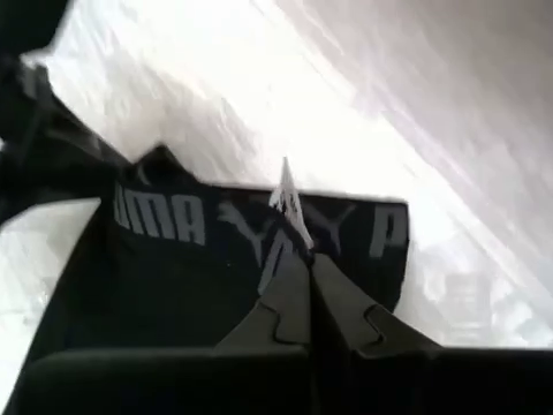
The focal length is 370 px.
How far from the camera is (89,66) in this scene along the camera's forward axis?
10.36 inches

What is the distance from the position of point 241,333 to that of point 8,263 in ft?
0.885

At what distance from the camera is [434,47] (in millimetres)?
203

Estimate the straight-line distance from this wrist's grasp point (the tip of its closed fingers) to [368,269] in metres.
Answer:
0.093

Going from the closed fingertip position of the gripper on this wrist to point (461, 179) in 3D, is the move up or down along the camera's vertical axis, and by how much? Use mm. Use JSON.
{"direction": "up", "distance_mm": 33}

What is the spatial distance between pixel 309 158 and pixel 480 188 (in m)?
0.089

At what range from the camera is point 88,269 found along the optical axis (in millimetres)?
237

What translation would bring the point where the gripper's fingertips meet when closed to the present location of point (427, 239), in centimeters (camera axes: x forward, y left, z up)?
(8.0, -6.8, 0.3)

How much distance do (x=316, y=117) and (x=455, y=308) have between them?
4.93 inches

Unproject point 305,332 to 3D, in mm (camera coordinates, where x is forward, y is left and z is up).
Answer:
(63, -5, -21)

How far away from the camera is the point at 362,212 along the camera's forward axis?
0.650 ft

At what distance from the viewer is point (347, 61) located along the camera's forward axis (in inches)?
8.53

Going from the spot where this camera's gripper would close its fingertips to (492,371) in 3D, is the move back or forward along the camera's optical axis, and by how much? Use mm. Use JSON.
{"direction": "back", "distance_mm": 75}

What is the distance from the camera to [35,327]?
245mm

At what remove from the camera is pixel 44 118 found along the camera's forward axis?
16.2 cm

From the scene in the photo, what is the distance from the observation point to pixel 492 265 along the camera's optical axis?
17.8 cm

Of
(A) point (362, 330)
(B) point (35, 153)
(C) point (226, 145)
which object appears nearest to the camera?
(A) point (362, 330)

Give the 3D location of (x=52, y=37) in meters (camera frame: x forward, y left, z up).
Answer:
(0.138, 0.085, 0.064)

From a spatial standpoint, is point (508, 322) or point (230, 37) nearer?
point (508, 322)

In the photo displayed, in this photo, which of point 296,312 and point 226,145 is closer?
point 296,312

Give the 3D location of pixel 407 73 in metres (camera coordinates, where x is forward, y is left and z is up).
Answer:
(0.206, -0.072, 0.074)

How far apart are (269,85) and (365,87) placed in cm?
5.8

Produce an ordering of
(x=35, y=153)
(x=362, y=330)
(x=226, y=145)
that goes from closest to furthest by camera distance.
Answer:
(x=362, y=330), (x=35, y=153), (x=226, y=145)

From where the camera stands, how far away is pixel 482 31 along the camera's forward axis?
19.6 centimetres

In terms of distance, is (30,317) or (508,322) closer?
(508,322)

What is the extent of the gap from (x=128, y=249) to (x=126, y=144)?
0.070m

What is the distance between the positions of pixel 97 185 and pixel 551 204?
0.228 metres
